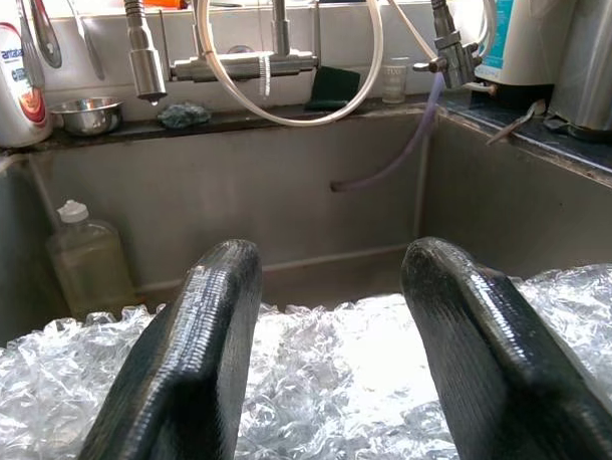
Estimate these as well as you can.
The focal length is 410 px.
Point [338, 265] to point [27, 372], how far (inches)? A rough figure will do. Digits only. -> 20
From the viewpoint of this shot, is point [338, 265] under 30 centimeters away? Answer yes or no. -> No.
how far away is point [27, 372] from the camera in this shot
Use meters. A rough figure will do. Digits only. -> 0.12
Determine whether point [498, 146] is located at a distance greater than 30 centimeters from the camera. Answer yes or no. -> Yes.
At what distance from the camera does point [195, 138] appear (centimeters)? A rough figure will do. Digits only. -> 51
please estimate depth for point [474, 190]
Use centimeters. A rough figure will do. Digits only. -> 48
